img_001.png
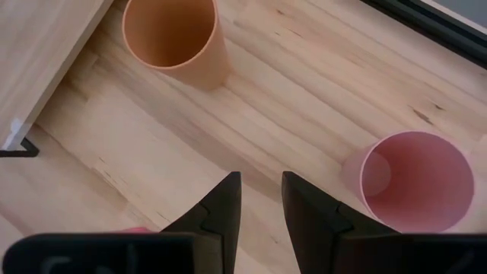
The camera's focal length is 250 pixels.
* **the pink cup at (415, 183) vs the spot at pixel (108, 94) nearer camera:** the pink cup at (415, 183)
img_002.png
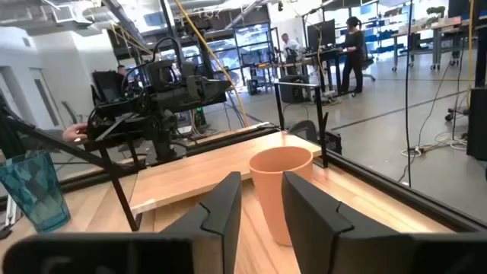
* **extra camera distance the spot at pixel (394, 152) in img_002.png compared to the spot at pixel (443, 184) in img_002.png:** 0.63 m
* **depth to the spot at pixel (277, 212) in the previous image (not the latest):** 0.31 m
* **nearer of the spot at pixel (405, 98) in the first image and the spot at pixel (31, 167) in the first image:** the spot at pixel (405, 98) in the first image
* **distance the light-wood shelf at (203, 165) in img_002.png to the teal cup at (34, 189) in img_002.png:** 0.33 m
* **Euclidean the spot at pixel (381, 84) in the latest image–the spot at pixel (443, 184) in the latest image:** 4.08 m
